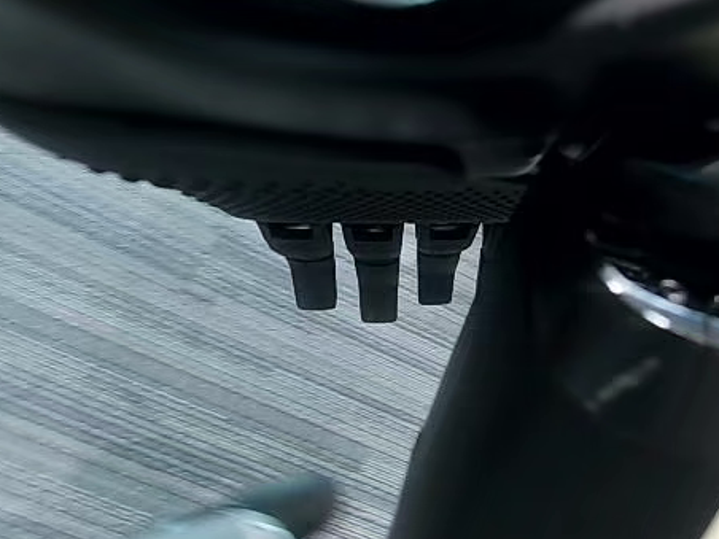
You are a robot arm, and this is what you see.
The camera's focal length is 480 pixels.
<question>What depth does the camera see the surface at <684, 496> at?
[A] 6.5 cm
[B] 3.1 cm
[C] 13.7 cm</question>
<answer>[A]</answer>
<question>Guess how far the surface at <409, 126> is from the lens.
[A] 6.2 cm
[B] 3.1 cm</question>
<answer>[A]</answer>
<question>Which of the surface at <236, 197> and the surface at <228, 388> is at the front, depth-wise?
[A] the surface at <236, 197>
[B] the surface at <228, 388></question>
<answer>[A]</answer>
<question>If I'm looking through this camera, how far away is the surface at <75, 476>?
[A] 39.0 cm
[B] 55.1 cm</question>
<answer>[B]</answer>
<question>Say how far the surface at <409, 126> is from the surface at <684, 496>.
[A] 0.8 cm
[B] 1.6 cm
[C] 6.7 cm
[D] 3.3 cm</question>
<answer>[C]</answer>
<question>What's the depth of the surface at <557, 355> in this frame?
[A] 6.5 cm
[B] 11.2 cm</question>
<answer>[A]</answer>
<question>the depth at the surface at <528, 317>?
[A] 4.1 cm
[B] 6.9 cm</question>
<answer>[B]</answer>
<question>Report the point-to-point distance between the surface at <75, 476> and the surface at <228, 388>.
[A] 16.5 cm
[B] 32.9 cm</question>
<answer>[A]</answer>
